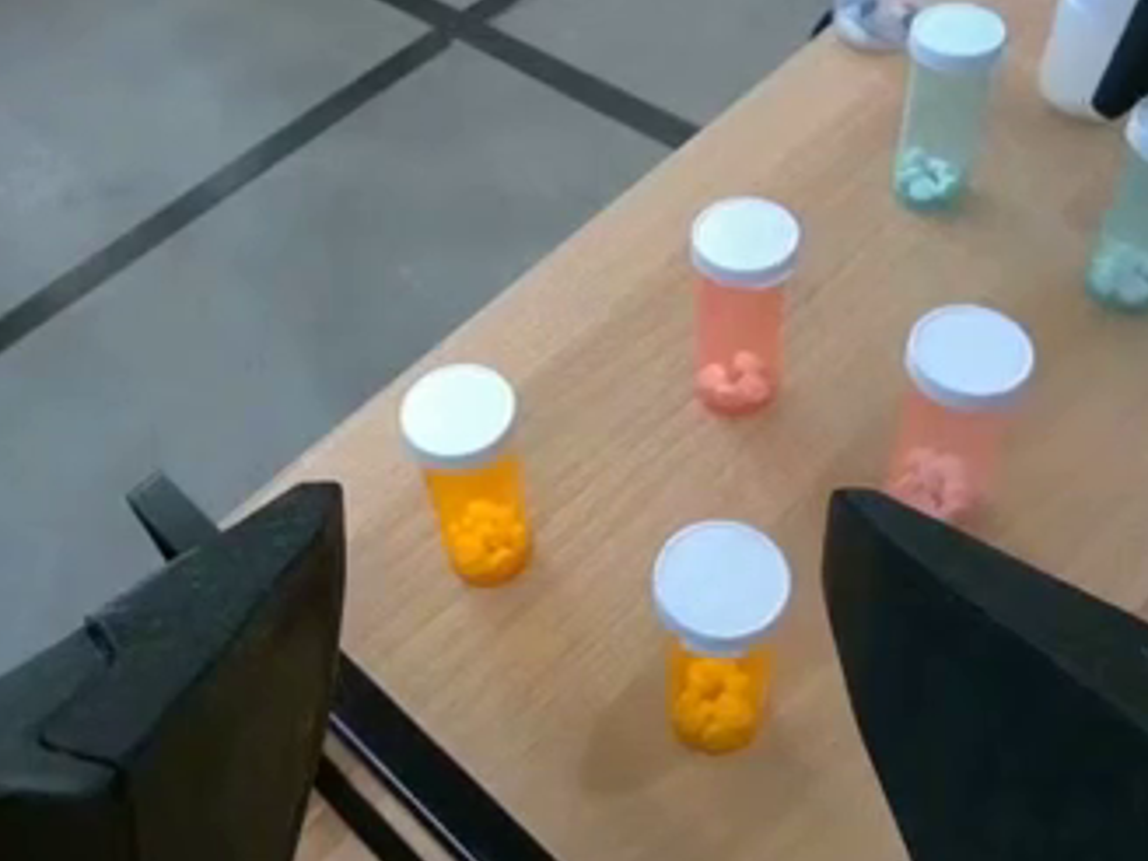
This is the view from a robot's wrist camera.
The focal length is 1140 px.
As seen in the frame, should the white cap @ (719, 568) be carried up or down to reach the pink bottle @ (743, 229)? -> up
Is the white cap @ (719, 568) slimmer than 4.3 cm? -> yes
